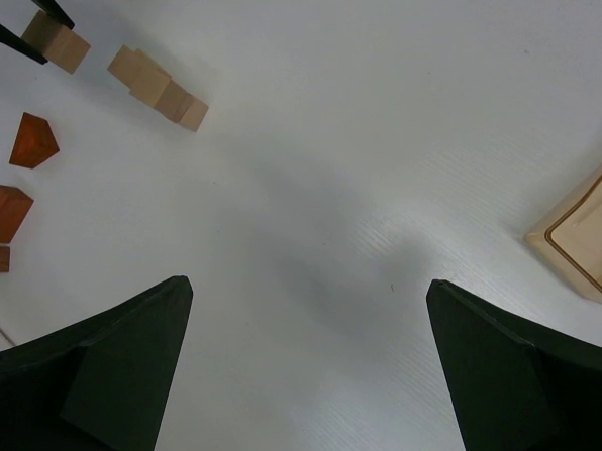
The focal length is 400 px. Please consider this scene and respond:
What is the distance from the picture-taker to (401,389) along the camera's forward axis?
0.35 m

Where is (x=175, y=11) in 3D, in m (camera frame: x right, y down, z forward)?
(-0.135, -0.230, 0.433)

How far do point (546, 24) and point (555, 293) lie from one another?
235 millimetres

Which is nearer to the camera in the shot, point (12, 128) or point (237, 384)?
point (237, 384)

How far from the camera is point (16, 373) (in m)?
0.07

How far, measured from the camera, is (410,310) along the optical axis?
0.35 metres

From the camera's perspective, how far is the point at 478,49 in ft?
1.17

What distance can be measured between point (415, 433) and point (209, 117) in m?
0.36

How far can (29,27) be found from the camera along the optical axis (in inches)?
12.65

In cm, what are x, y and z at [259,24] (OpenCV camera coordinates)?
(-4.2, -20.5, 40.8)

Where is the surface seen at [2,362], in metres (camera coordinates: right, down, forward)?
(-0.056, 0.026, 0.075)

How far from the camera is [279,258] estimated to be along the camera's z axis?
384mm

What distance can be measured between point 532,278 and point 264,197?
0.830 feet

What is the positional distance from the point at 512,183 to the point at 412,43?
6.22 inches

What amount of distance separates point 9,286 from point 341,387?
39.1 cm

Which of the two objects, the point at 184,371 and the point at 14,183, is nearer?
the point at 184,371

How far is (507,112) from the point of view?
1.133 feet

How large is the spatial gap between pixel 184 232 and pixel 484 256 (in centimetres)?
28.9

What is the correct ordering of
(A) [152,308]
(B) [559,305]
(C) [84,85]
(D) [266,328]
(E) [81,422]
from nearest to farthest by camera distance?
(E) [81,422]
(A) [152,308]
(B) [559,305]
(D) [266,328]
(C) [84,85]

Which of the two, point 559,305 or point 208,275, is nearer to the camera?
point 559,305

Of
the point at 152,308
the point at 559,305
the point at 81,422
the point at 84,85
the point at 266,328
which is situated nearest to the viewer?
the point at 81,422

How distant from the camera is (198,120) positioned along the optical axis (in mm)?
410

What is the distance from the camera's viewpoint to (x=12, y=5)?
19.08 inches
